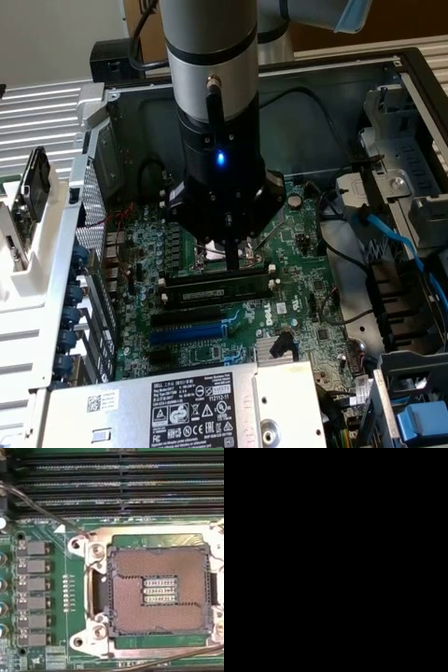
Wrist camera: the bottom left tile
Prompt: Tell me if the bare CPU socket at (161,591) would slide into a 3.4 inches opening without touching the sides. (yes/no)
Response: Yes.

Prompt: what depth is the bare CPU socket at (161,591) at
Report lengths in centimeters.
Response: 22 centimeters.

